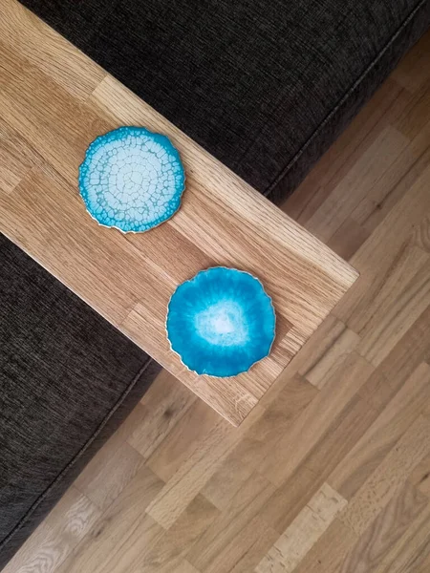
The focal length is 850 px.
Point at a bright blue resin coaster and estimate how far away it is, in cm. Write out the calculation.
Pixel: (221, 322)
Endpoints: (185, 365), (257, 279)
Size in pixels = √((257 − 185)² + (365 − 279)²) = 112 px
Actual size ≈ 10.0 cm
Depth = focal length × actual size / size in pixels = 850 × 10.0 / 112 = 75.9 cm
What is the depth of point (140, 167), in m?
0.776
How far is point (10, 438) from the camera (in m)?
0.890
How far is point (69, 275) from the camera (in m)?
0.786
